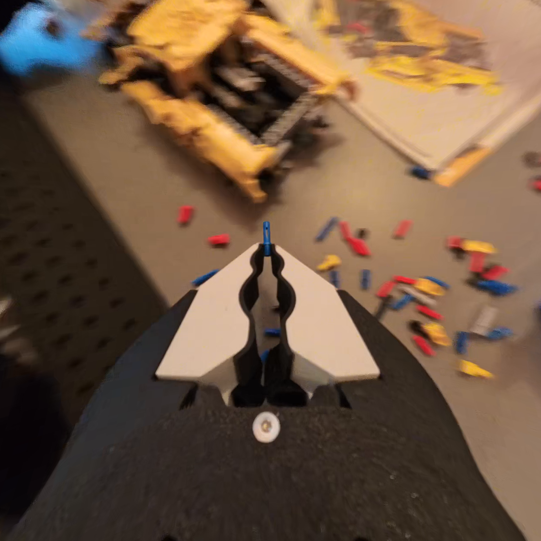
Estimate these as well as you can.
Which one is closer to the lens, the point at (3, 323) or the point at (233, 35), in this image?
the point at (233, 35)

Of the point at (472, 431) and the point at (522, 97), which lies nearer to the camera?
the point at (472, 431)

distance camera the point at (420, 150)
~19.4 cm

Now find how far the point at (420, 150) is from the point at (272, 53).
~14.5 cm

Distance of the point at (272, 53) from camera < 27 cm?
yes

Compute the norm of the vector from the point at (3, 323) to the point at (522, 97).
~49.3 cm

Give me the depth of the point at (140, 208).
~21.9 cm

